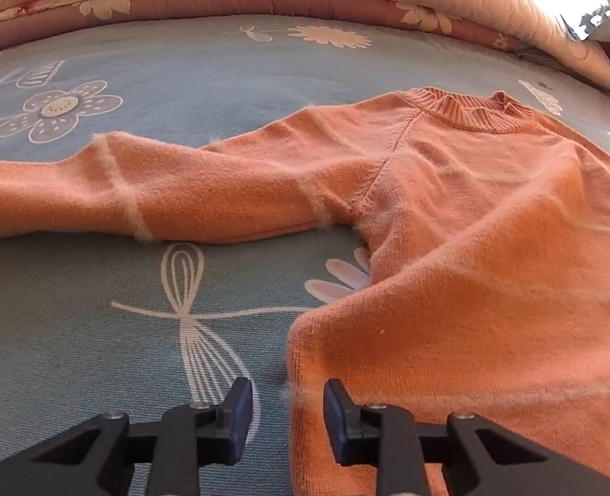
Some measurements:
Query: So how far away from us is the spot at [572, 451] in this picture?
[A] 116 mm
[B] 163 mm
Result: [B]
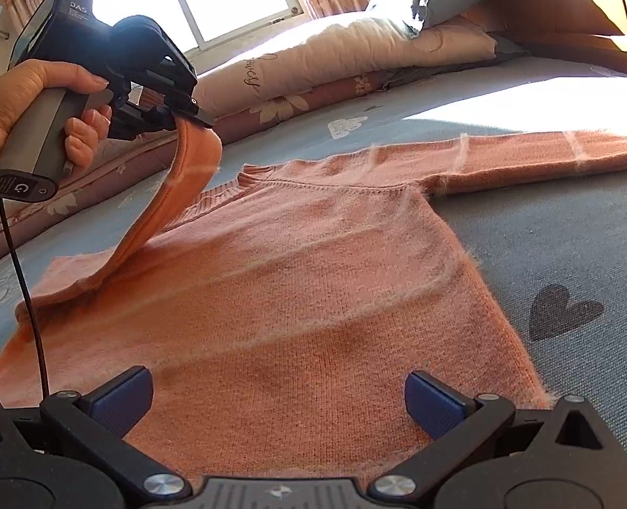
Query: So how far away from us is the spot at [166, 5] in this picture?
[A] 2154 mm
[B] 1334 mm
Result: [A]
